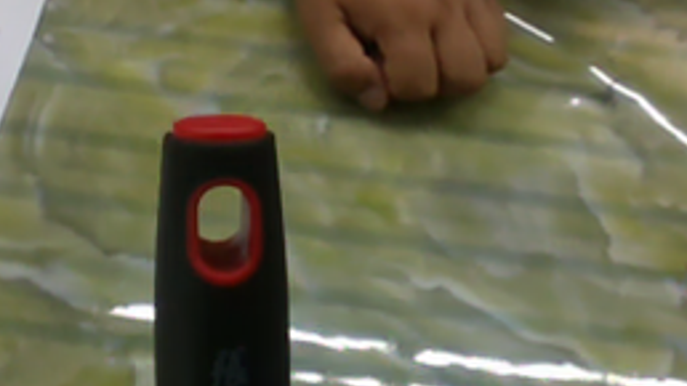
- the spot at pixel 315,307 depth: 61.3 centimeters
- distant one of the spot at pixel 549,219, the spot at pixel 86,368: The spot at pixel 549,219
- the spot at pixel 549,219 to the spot at pixel 408,246 straight line: 8.2 centimeters
- estimated 3D distance, the spot at pixel 539,283 to the spot at pixel 86,368: 24.1 centimeters
